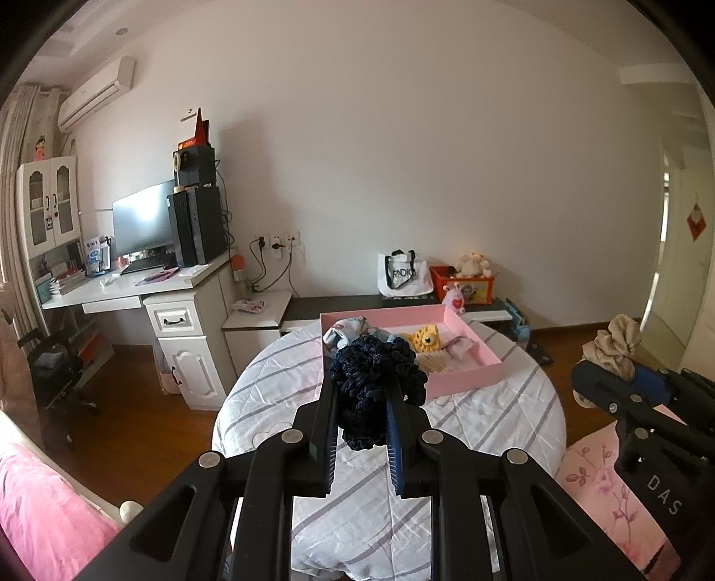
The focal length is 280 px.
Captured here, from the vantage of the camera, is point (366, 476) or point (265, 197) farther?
point (265, 197)

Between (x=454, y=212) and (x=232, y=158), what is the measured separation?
1.286 metres

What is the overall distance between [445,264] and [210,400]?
1531mm

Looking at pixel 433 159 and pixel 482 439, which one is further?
pixel 433 159

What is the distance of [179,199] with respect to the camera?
3.272 ft

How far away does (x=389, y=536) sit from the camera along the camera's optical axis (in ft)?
0.706

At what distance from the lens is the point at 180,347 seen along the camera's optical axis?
1098 millimetres

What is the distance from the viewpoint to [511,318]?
132.9 cm

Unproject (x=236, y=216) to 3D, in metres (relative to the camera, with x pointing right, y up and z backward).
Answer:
(-0.684, 0.542, -1.370)

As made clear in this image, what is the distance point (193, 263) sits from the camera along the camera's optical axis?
115.4 centimetres

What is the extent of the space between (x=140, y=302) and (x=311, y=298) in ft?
3.093

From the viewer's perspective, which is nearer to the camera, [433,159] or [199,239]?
[199,239]

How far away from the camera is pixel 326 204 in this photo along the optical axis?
4.547 feet

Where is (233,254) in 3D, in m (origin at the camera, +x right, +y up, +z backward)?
(-0.695, 0.325, -1.396)

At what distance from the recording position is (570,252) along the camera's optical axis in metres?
1.564

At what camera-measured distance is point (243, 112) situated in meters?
1.125

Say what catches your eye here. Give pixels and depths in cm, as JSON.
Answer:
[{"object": "pink tray", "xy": [460, 380], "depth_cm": 40.6}, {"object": "white desk", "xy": [131, 287], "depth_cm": 98.8}, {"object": "yellow toy", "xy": [427, 340], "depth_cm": 49.4}, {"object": "dark navy knitted scrunchie", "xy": [376, 380], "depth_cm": 10.7}]

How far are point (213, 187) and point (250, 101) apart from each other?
1.773ft
